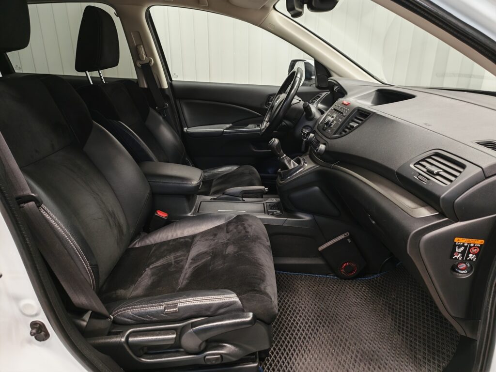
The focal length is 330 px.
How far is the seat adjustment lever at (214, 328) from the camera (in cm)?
72.8
